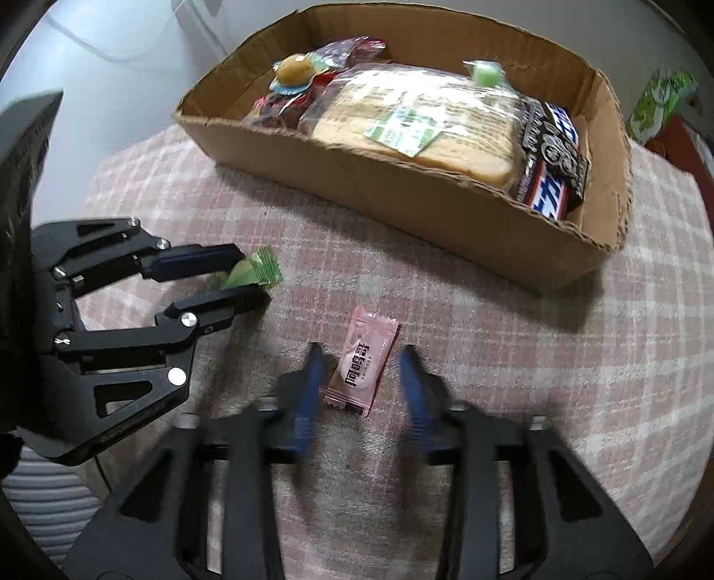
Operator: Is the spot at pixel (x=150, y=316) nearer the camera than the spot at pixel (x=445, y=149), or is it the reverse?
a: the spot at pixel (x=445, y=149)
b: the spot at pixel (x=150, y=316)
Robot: a
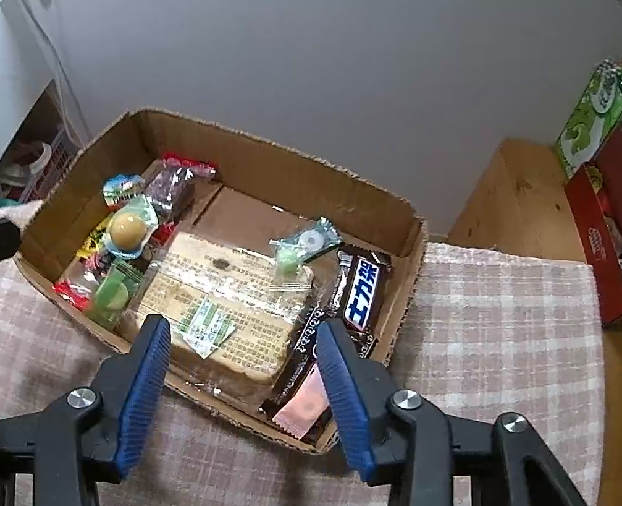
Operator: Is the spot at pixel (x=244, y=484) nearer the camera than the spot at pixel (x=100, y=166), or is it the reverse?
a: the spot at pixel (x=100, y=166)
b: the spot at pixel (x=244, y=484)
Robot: b
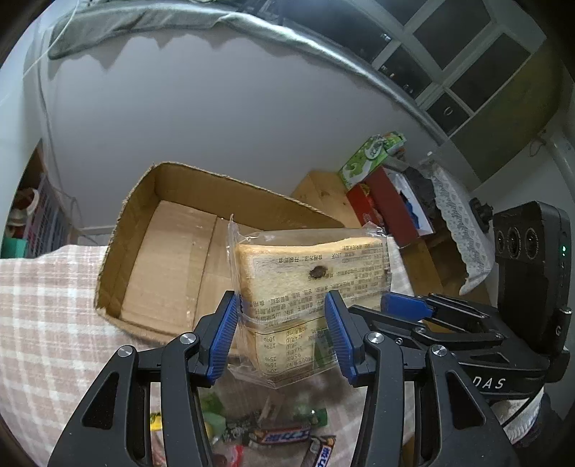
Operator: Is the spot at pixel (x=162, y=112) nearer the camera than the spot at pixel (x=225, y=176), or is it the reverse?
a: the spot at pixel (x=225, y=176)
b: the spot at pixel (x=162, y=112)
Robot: a
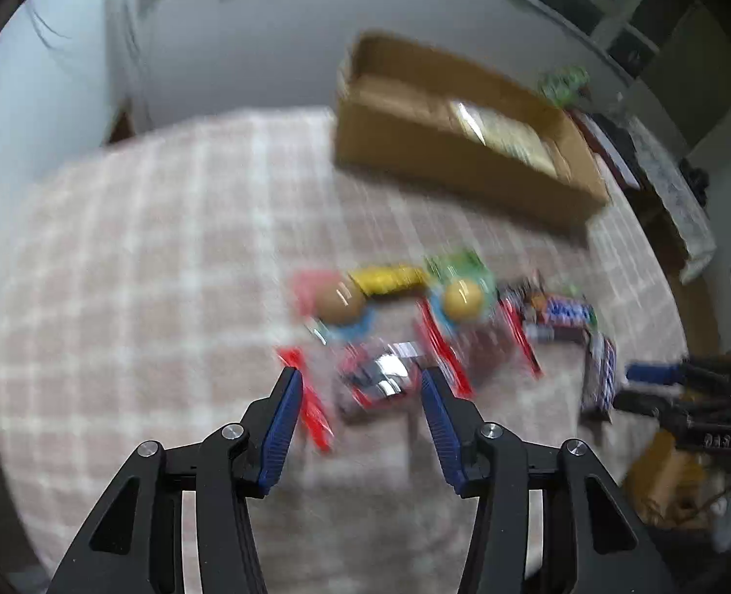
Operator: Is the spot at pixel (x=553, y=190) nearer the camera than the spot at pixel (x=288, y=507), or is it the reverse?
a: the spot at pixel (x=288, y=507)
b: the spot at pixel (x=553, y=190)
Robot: a
